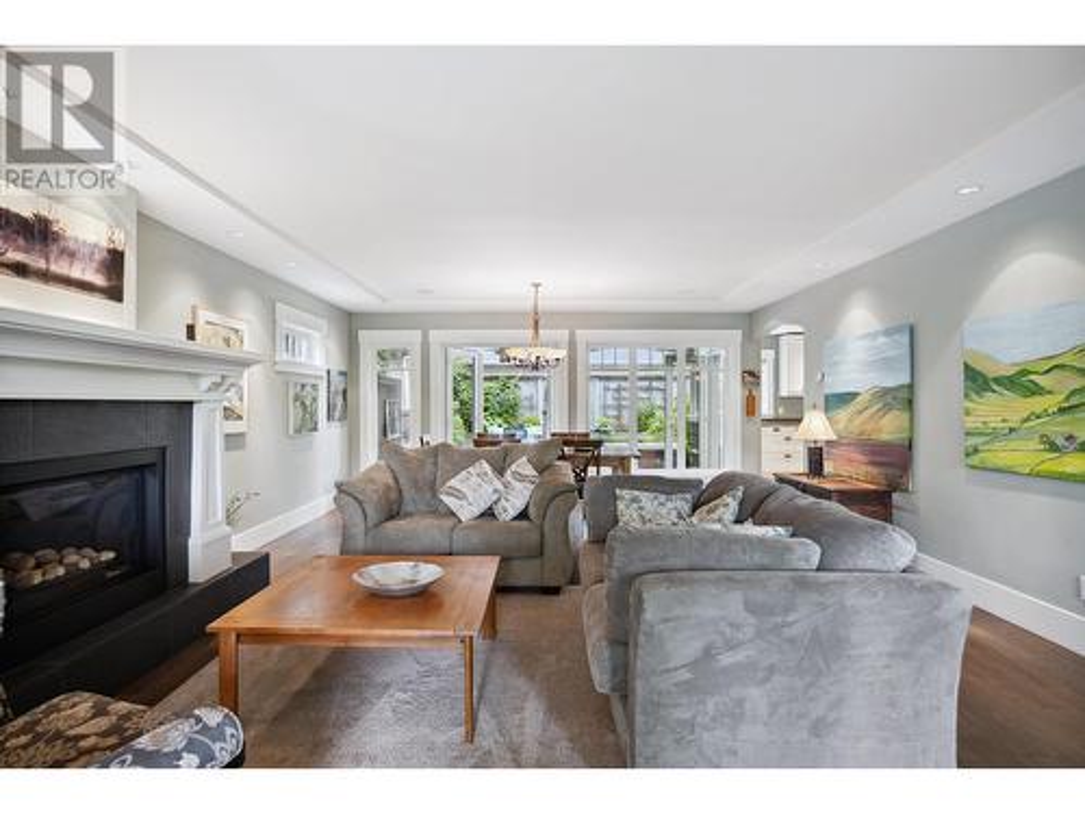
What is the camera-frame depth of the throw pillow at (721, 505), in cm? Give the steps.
Edge pixels: (690, 519), (744, 489)
Actual size parallel to the image plane ≈ 30.7 cm
Size in the image = √((744 − 690)² + (519 − 489)²) = 62 px
Focal length ≈ 520 px
Depth = focal length × actual size / size in the image = 520 × 30.7 / 62 = 257.5 cm
